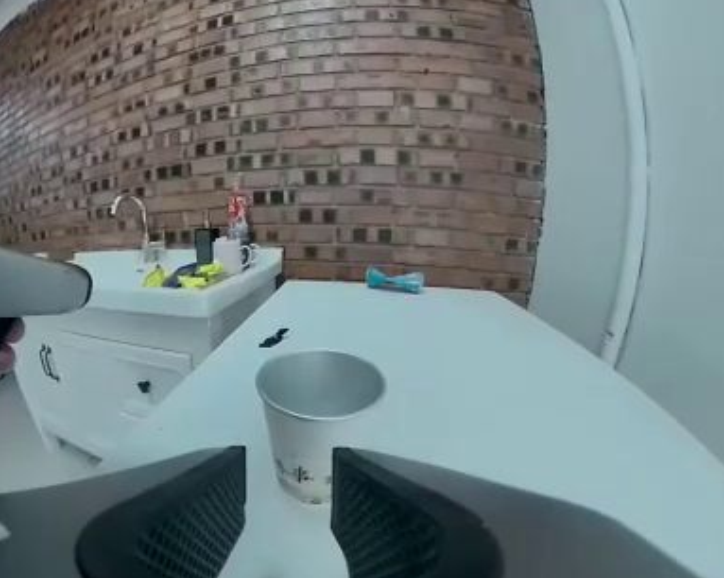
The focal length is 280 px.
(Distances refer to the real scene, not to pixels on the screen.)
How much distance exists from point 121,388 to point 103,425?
234 mm

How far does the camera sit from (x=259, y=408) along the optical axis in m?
0.242

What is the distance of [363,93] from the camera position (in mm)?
794

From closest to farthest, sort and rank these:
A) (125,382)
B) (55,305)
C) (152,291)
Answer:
(55,305) < (152,291) < (125,382)

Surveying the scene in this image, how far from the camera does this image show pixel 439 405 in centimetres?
28.7

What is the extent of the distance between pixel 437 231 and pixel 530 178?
345 mm

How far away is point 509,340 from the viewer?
1.549 ft

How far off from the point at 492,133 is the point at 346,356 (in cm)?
92.1

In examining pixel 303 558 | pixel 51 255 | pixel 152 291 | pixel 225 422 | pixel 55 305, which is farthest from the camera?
pixel 51 255

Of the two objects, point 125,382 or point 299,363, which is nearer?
point 299,363

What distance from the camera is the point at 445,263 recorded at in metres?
0.917

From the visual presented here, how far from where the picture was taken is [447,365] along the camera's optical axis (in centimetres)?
37.5

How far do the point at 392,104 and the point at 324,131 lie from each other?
8.66 inches

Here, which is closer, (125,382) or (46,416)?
(125,382)

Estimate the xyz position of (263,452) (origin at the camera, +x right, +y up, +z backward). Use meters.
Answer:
(-0.071, -0.127, -0.190)

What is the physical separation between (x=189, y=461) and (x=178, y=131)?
1108mm

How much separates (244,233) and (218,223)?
0.159 m

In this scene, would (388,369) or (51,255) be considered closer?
(388,369)

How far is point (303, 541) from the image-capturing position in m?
0.127

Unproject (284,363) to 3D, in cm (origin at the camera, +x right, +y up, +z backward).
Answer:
(-4.8, -4.7, -17.0)

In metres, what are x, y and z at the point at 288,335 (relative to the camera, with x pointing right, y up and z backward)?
(-0.110, -0.070, -0.417)

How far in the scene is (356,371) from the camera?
0.580 ft

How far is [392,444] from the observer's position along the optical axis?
22.3 centimetres
